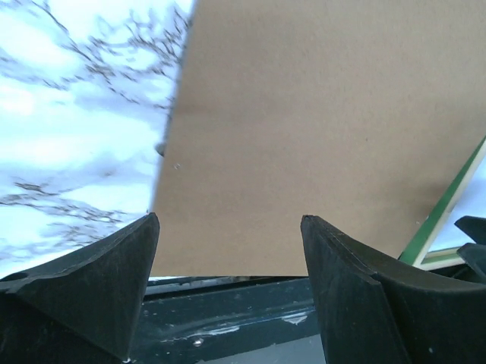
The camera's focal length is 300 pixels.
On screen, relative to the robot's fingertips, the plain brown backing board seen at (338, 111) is higher.
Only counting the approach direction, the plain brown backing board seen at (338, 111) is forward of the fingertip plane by 12.4cm.
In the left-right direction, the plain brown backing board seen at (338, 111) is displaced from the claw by 8.4cm right.
